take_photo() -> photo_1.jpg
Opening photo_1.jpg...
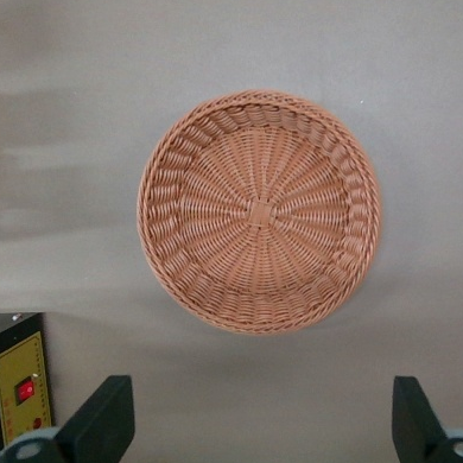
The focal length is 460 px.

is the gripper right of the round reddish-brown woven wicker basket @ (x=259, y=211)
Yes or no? yes
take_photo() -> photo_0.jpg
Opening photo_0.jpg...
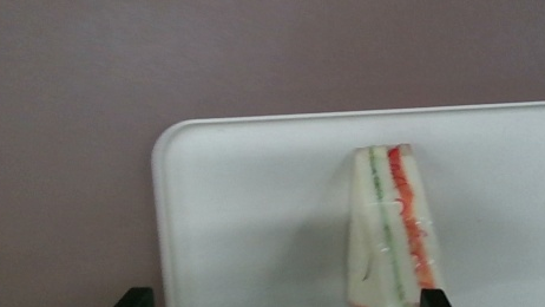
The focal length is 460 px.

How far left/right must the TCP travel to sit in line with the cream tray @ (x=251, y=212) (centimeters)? left 4.8 centimetres
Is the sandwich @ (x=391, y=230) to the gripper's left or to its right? right
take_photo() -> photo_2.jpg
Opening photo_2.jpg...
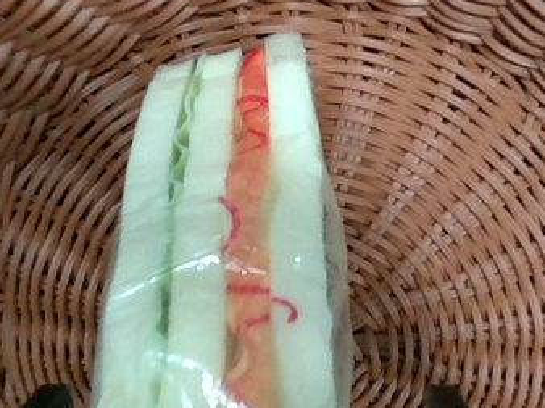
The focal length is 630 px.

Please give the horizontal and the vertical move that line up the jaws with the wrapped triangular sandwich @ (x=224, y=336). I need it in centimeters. left 0.3 centimetres, then up 3.0 centimetres
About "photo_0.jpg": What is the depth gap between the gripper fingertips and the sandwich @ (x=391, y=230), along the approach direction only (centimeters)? approx. 18.3 centimetres
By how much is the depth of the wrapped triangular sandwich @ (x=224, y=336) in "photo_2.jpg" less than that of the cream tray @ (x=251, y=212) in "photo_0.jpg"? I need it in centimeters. 25.9 centimetres
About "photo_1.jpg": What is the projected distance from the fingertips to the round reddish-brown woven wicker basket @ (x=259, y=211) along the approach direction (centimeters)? approx. 43.8 centimetres
